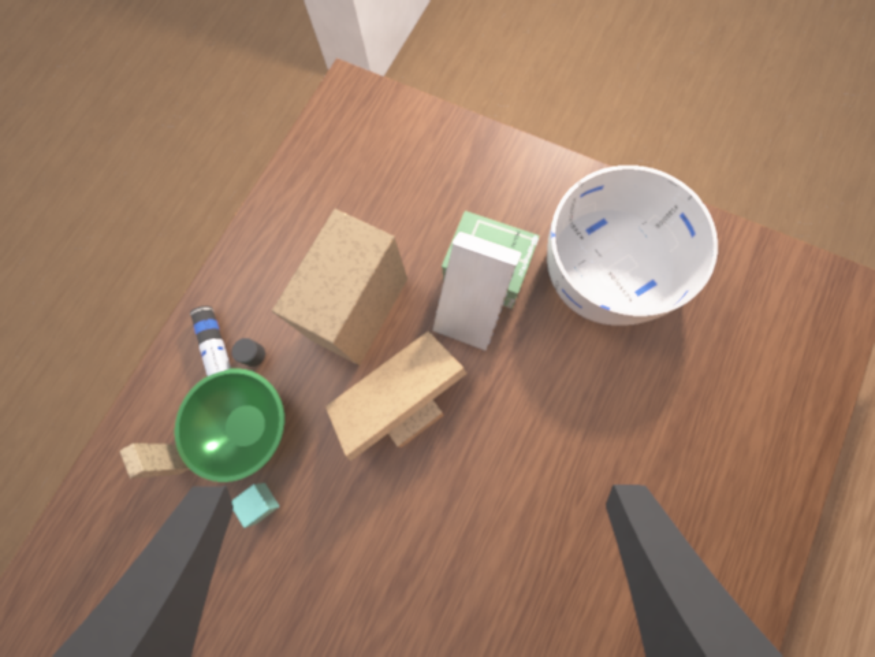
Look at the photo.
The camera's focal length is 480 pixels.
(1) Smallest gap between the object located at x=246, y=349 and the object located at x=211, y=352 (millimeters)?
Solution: approx. 10mm
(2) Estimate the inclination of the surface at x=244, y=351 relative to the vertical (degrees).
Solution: approx. 90°
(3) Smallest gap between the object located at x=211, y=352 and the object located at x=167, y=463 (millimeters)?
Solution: approx. 65mm
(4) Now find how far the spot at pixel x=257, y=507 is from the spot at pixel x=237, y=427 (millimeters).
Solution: approx. 80mm
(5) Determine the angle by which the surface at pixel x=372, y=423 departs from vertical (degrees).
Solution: approx. 49°
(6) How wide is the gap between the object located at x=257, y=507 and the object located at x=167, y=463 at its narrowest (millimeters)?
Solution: approx. 58mm
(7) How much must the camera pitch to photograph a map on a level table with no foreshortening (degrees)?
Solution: approx. 15°
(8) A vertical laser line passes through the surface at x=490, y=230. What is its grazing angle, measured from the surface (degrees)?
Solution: approx. 90°
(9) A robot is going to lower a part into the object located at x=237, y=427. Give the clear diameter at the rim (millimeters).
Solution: approx. 89mm
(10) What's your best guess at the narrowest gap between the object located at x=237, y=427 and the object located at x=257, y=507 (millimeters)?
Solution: approx. 10mm
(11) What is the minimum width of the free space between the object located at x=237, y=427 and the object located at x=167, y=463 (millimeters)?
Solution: approx. 12mm
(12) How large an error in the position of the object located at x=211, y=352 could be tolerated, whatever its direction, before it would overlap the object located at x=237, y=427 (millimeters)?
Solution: approx. 7mm
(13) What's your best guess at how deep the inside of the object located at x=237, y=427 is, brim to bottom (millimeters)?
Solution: approx. 33mm
